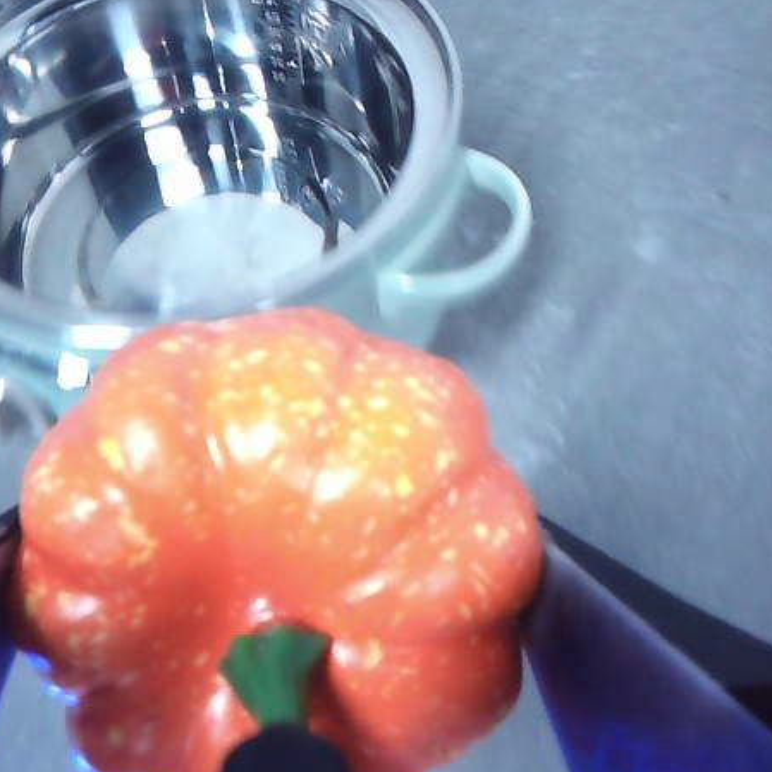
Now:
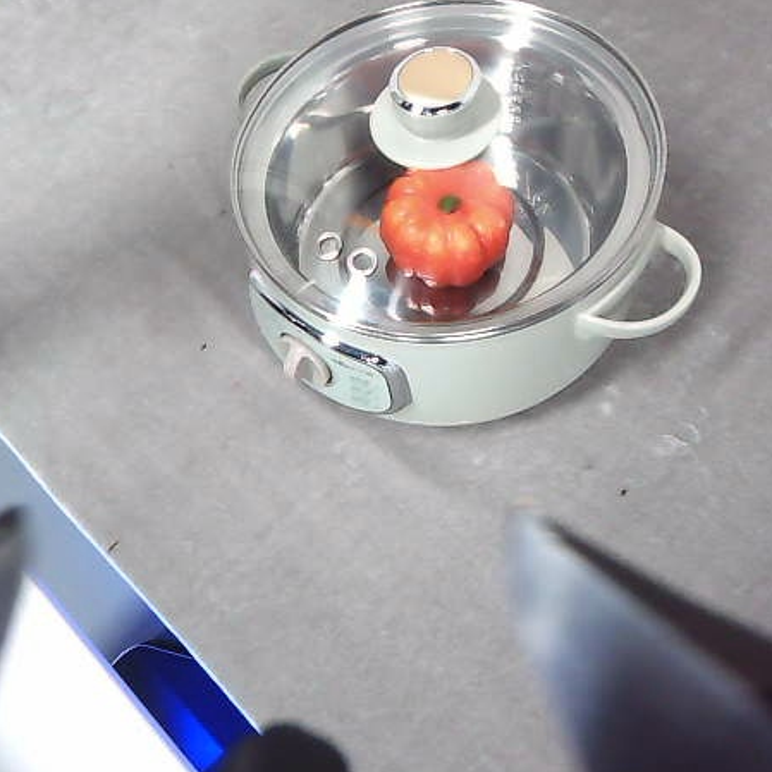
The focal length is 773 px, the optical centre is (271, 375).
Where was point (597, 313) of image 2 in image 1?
[404, 269]
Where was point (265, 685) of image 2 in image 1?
out of view
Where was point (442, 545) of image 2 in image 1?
hidden
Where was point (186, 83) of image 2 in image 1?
out of view
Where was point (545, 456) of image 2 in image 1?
hidden
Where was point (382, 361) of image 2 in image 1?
hidden
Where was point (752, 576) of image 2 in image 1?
hidden
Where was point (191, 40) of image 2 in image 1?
out of view
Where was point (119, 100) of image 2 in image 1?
out of view
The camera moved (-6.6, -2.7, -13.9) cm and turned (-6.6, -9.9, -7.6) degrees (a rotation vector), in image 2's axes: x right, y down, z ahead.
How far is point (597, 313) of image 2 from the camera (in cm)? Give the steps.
Match in image 1: (404, 269)
Lens distortion: small
With the camera's turn undone = (404, 269) rotated by (6.6, 9.9, 7.6) degrees = (572, 198)
Disparity in y = 198 − 313 = -115 px
Pixels from centre = 198 − 375 = -177 px
Depth = (focal length × move down − pixels from centre × move ahead) ÷ disparity = (773 × (-2.7) − (-177) × (-13.9)) ÷ (-115) = (-2087.1 − 2460.3) ÷ (-115) = -4547.4 ÷ (-115) = 39.5 cm
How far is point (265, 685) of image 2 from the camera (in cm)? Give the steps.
Match in image 1: out of view, so can't triangulate
Depth by eye ≈ 46.9 cm
